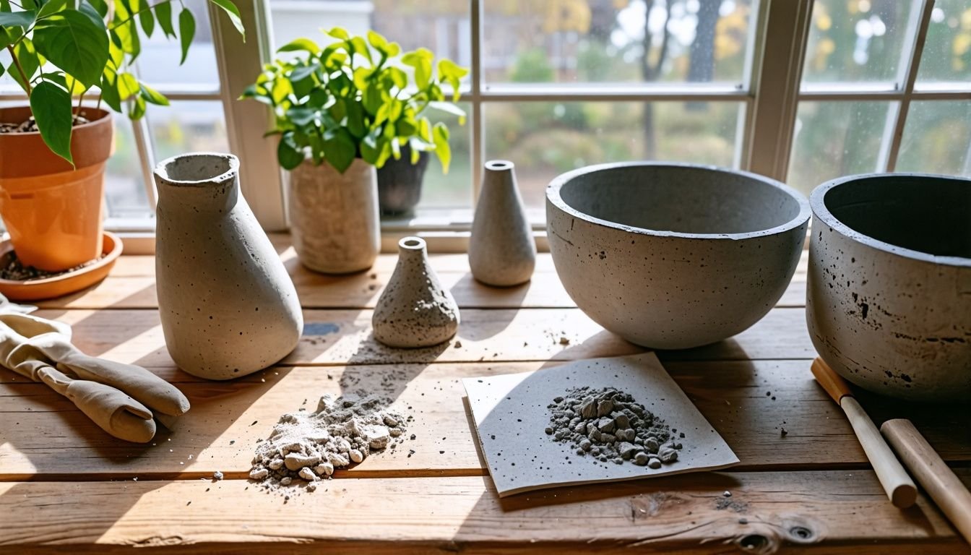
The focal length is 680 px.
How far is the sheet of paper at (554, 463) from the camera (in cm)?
70.1
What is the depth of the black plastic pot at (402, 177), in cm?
116.8
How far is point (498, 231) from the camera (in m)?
1.00
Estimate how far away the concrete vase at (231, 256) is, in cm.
73.8
